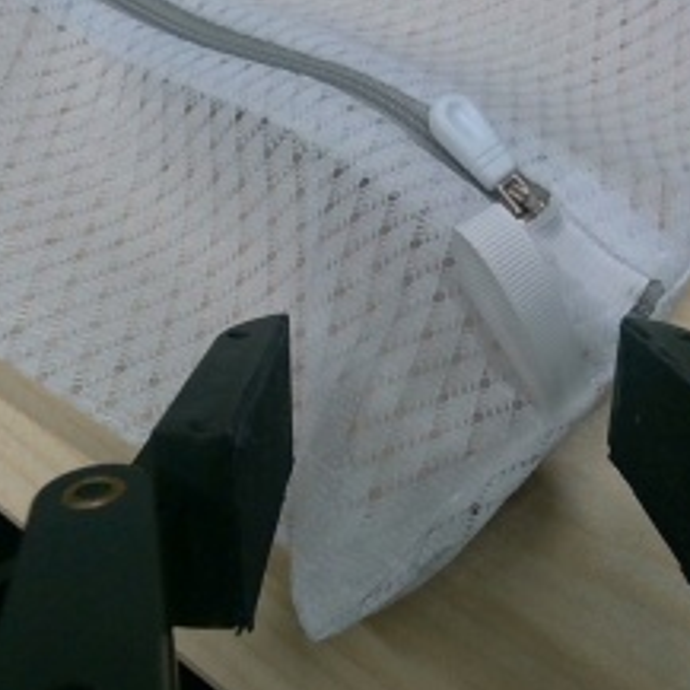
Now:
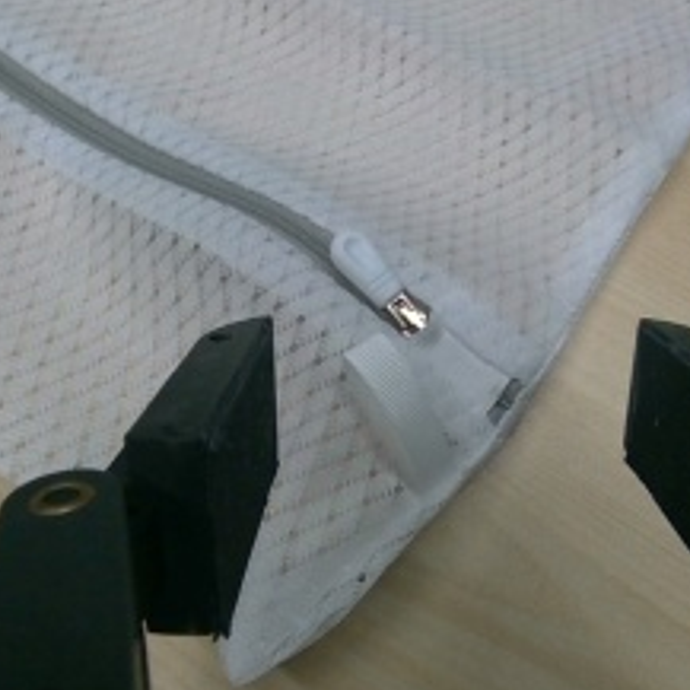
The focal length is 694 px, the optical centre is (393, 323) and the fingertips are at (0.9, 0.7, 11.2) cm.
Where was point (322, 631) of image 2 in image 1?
[425, 575]
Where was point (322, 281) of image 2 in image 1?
[419, 155]
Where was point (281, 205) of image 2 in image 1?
[364, 74]
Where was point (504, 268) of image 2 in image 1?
[635, 155]
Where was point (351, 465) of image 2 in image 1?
[458, 371]
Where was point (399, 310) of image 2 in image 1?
[512, 192]
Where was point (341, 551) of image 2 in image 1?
[449, 476]
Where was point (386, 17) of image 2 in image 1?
out of view
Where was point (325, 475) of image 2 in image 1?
[427, 381]
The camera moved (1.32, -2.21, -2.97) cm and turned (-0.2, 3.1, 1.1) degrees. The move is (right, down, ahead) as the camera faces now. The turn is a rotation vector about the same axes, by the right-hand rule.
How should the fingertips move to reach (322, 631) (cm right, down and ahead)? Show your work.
Same point in image 1: (425, 575)
Lens distortion: small
Corrected for the turn = (425, 575) rotated by (0.2, -3.1, -1.1) degrees = (392, 572)
Parallax in x = 392 - 322 = 70 px
Pixels from centre = 392 - 393 = -1 px
Depth = (focal length * move right - pixels from centre * move ahead) / parallax = (694 * 1.32 - (-1) * (-2.97)) / 70 = (916.08 - 2.97) / 70 = 913.11 / 70 = 13.0 cm
Right of the camera = (x - centre x) * depth / focal length = (322 - 393) * 13.0 / 694 = -1.3 cm
Down from the camera = (y - centre y) * depth / focal length = (631 - 323) * 13.0 / 694 = 5.8 cm
Offset = (right, down, depth) - fingertips = (-1.3, 5.8, 13.0) - (0.9, 0.7, 11.2) = (-2.2, 5.1, 1.8) cm
Between the fingers? no
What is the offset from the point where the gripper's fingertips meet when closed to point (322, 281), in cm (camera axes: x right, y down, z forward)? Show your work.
Same point in image 1: (419, 155)
Lens distortion: small
Corrected for the turn = (419, 155) rotated by (0.2, -3.1, -1.1) degrees = (378, 152)
Parallax in y = 152 - 281 = -129 px
Pixels from centre = 152 - 323 = -171 px
Depth = (focal length * move down - pixels from centre * move ahead) / parallax = (694 * (-2.21) - (-171) * (-2.97)) / (-129) = (-1533.74 - 507.87) / (-129) = -2041.61 / (-129) = 15.8 cm
Right of the camera = (x - centre x) * depth / focal length = (322 - 393) * 15.8 / 694 = -1.6 cm
Down from the camera = (y - centre y) * depth / focal length = (281 - 323) * 15.8 / 694 = -1.0 cm
Offset = (right, down, depth) - fingertips = (-1.6, -1.0, 15.8) - (0.9, 0.7, 11.2) = (-2.5, -1.7, 4.6) cm
Between the fingers? no
